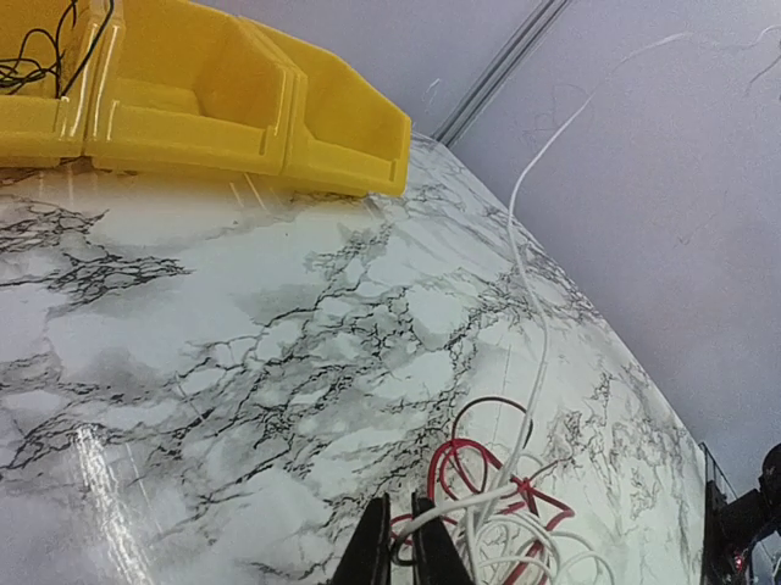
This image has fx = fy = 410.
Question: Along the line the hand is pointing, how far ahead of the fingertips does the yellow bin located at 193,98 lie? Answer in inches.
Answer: Something like 10.9 inches.

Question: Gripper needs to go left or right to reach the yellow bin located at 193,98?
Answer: Easy: left.

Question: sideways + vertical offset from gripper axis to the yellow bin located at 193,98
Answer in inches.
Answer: Move the gripper 7.0 inches left and 4.8 inches up.

